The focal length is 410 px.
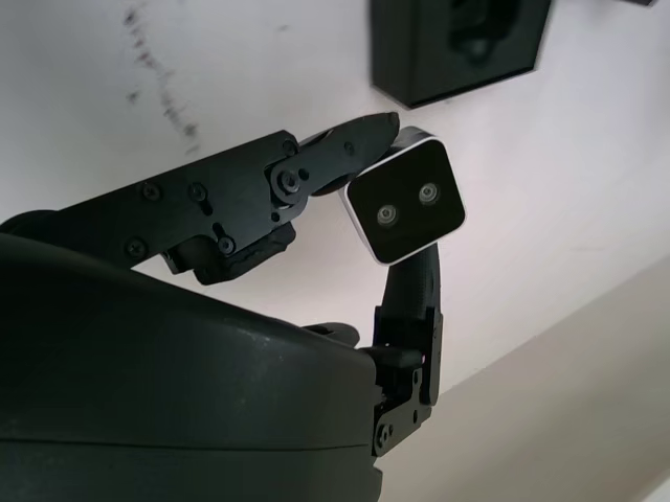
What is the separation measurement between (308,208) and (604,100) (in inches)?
10.60

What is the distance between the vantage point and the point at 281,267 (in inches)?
11.19

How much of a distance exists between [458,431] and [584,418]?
0.257 metres

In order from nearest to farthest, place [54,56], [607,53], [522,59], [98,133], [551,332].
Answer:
1. [54,56]
2. [98,133]
3. [522,59]
4. [607,53]
5. [551,332]

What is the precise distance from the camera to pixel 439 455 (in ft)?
2.554

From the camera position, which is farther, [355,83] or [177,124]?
[355,83]

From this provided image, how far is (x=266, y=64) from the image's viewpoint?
19.2 cm

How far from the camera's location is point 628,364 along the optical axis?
0.888m

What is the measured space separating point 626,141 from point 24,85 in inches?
18.48

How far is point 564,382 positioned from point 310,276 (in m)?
0.800

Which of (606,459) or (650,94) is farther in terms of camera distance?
(606,459)

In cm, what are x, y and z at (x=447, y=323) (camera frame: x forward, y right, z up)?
(47.5, 12.0, -8.3)

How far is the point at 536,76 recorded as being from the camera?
0.282 metres

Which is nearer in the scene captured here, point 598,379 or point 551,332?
point 551,332

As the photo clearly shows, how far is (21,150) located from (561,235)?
488mm

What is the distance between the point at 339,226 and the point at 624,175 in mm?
354

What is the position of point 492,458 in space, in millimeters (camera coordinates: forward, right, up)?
(775, 283, -392)

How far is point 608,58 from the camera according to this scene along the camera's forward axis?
30.6 cm

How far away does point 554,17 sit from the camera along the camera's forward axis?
0.836 ft

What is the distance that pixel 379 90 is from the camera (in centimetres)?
21.2

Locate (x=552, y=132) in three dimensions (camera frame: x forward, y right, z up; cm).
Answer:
(33.2, 16.9, 9.8)

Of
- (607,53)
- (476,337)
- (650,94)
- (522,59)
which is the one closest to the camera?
(522,59)

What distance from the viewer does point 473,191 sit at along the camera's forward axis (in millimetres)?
334
